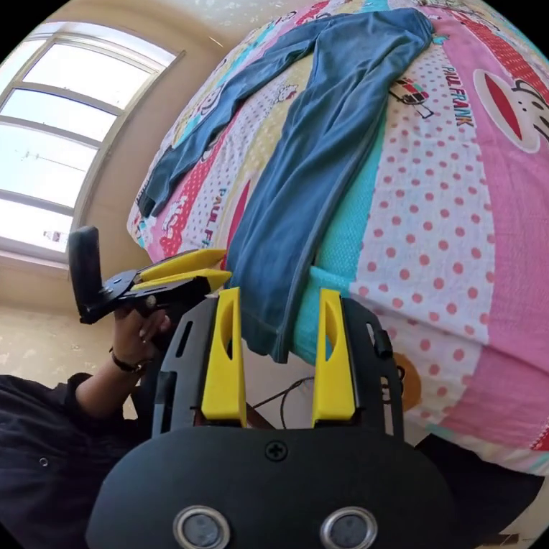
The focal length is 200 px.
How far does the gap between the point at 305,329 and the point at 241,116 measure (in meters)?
0.445

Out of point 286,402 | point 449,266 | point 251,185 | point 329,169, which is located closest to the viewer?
point 449,266

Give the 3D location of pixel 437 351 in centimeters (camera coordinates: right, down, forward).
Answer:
(11.6, 5.2, 10.8)

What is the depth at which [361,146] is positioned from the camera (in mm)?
183

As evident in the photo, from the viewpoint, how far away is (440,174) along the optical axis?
13.5 centimetres

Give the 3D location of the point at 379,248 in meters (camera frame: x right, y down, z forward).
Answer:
(0.085, -0.023, 0.152)

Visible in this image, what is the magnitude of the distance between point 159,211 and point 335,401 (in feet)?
1.977

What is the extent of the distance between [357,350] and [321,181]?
178mm

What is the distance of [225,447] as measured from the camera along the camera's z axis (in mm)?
40

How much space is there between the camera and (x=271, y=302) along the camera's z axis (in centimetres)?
19.8

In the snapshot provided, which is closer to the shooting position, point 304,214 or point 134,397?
point 304,214

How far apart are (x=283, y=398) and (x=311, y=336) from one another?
798 mm

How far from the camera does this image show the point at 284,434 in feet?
0.143

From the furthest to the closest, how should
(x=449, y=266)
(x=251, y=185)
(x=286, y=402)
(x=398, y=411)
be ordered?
(x=286, y=402) → (x=251, y=185) → (x=449, y=266) → (x=398, y=411)

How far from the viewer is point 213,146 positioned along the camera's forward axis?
0.415 metres

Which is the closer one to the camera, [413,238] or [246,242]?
[413,238]

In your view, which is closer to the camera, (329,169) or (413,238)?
(413,238)

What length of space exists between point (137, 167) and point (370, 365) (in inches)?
60.86

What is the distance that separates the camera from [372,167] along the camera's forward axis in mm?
176

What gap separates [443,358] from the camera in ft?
0.341

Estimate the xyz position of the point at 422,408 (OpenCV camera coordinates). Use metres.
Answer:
(0.119, 0.103, 0.110)

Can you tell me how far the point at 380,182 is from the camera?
0.168 meters

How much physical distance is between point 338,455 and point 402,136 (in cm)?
26.9
